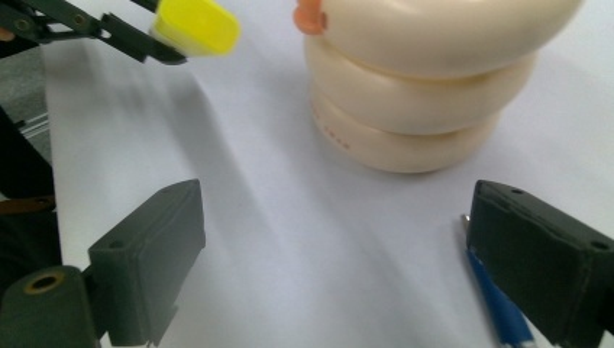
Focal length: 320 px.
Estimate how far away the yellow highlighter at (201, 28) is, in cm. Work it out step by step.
Real size ≈ 3.7 cm
Endpoints: (152, 28), (239, 28)
Apparent size = 239 - 152 = 87 px
Distance from the camera = focal length · real size / apparent size = 320 · 3.7 / 87 = 13.6 cm
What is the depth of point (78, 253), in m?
0.160
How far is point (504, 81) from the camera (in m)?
0.119
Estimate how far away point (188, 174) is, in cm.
17.9
